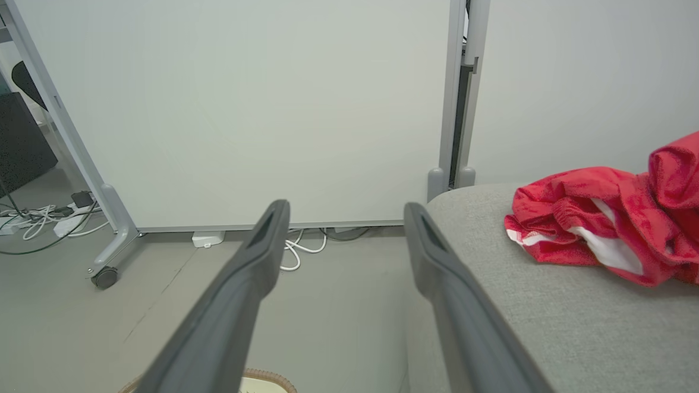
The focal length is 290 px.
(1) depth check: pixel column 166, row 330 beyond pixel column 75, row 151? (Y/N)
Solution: N.
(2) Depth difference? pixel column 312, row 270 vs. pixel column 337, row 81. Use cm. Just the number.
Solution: 16.3
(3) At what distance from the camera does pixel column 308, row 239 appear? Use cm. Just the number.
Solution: 92.1
